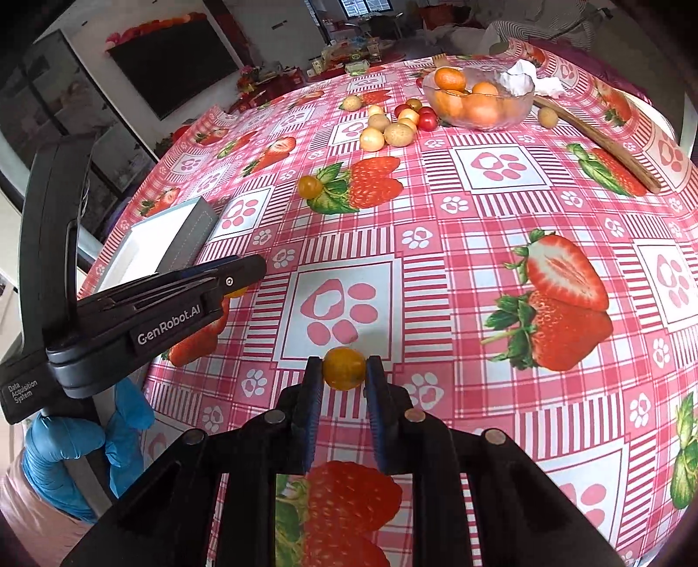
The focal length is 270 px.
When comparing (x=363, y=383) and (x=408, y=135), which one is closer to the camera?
(x=363, y=383)

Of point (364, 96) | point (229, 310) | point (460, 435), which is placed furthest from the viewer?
point (364, 96)

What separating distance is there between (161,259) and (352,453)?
225 mm

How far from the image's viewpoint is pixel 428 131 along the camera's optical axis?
226 mm

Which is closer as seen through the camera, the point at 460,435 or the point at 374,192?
the point at 460,435

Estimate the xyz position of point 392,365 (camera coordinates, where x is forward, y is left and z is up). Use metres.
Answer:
(0.129, -0.025, -0.033)

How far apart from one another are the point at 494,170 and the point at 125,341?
0.25 metres

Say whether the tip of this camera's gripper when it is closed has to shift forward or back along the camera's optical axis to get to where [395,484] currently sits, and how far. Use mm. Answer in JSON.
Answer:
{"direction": "back", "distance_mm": 31}

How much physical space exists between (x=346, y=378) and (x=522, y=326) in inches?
3.63

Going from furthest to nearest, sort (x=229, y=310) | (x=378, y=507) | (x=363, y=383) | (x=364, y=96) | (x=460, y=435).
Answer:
(x=364, y=96), (x=229, y=310), (x=363, y=383), (x=378, y=507), (x=460, y=435)

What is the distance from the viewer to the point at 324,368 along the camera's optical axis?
0.12 m

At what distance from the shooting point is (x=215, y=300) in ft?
0.35

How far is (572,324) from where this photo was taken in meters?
0.10

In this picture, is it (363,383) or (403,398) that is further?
(363,383)

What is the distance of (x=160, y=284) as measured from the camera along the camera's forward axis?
15.1 centimetres

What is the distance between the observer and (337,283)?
0.17 metres

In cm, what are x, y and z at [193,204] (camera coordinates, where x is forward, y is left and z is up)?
(25.9, 16.9, 10.7)

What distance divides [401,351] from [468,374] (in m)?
0.04

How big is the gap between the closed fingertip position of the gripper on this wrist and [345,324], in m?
0.03

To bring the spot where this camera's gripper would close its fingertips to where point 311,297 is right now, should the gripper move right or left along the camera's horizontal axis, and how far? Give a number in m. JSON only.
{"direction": "left", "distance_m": 0.020}

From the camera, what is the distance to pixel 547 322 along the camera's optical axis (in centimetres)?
10.8

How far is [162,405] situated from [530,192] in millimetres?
325

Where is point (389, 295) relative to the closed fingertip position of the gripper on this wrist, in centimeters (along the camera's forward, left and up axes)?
(2.1, -2.6, 3.8)

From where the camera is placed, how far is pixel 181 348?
189mm

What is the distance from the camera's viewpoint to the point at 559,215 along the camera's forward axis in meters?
0.13

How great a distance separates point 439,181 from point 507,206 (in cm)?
5.6

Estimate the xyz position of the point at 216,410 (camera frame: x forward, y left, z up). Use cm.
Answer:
(15.0, 8.1, -7.2)
